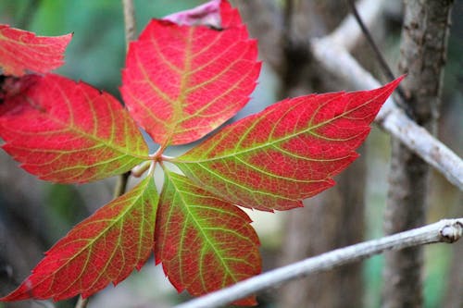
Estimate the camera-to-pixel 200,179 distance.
Pixel 200,179 has a depth from the camera of 31.5 cm.
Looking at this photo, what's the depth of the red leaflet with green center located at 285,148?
Seen from the camera, the red leaflet with green center located at 285,148 lies at a depth of 30.8 cm.
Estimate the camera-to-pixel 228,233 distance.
Pixel 228,233 lies at roughly 32.1 cm from the camera.
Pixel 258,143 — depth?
Along the camera's viewing axis, pixel 258,143 is 30.9 cm out.
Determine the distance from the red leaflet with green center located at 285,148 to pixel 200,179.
As the crow flies, the red leaflet with green center located at 285,148 to pixel 200,179 is 3.4 cm.
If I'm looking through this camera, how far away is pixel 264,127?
Pixel 264,127 is at a depth of 30.8 cm.
